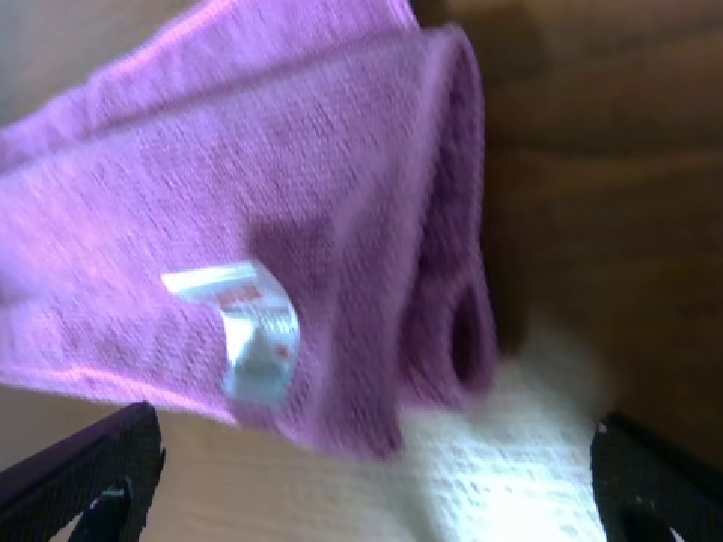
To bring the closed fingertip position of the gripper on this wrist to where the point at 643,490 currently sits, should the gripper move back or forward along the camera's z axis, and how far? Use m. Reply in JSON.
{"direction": "back", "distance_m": 0.018}

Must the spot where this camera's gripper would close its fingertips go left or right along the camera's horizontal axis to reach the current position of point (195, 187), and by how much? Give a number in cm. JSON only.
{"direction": "left", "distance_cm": 4.4}

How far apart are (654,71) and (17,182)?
7.80 inches

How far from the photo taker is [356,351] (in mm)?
86

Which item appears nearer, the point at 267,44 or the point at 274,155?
the point at 274,155

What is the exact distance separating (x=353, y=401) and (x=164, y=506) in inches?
5.20

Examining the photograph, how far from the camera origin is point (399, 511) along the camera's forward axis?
0.403 feet

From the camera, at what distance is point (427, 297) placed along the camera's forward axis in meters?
0.091

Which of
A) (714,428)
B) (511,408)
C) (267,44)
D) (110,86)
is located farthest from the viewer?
(110,86)

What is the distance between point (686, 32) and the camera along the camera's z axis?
0.286ft

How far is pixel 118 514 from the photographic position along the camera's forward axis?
8.4cm

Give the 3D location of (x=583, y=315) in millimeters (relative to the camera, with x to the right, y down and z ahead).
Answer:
(45, 9, 98)

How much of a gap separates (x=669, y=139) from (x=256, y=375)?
0.095 meters

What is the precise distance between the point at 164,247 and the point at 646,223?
0.117m

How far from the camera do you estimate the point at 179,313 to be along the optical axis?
0.456ft

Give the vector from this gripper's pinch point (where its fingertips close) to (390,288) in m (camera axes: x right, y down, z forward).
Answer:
(0.003, -0.031, -0.010)

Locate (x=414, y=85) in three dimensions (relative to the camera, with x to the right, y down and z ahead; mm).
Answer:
(10, -34, 90)

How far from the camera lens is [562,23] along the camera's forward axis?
0.099 m

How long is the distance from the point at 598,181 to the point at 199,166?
91 mm

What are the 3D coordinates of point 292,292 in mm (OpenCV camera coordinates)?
(-14, 4, 100)

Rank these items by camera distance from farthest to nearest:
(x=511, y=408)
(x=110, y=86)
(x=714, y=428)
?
(x=110, y=86) → (x=511, y=408) → (x=714, y=428)

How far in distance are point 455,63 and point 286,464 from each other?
116mm

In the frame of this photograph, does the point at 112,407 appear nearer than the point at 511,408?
No

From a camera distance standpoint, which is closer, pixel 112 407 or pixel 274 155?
pixel 274 155

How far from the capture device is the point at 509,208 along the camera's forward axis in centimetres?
10.6

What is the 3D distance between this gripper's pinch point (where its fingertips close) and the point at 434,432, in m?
0.027

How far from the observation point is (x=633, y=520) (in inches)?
3.20
